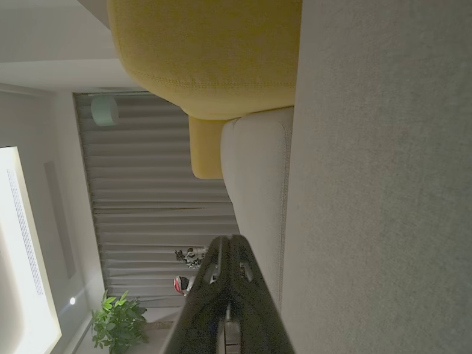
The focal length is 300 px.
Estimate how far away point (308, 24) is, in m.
0.33
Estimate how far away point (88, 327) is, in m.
4.07
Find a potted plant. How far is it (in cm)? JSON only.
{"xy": [118, 326], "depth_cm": 351.9}
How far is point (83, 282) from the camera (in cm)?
420.4
